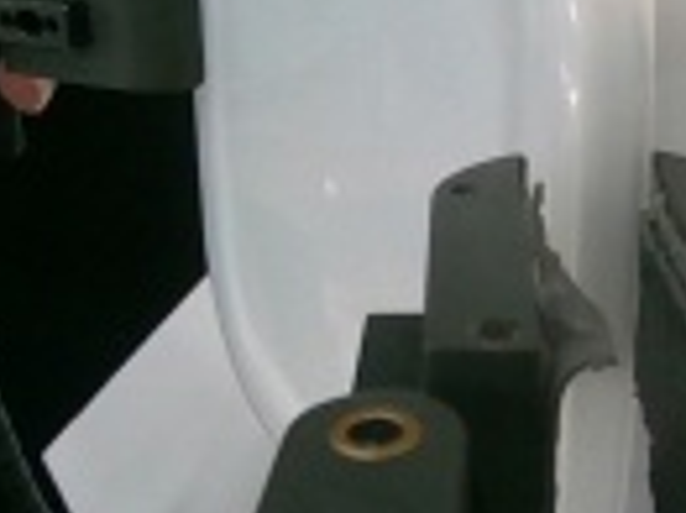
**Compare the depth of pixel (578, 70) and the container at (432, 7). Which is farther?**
the container at (432, 7)

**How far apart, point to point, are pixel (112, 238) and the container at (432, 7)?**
around 116.6 cm

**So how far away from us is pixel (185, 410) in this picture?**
around 54.7 cm

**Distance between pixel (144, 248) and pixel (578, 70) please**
around 123.2 cm

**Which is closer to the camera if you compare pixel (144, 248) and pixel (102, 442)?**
pixel (102, 442)

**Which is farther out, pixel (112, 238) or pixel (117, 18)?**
pixel (112, 238)

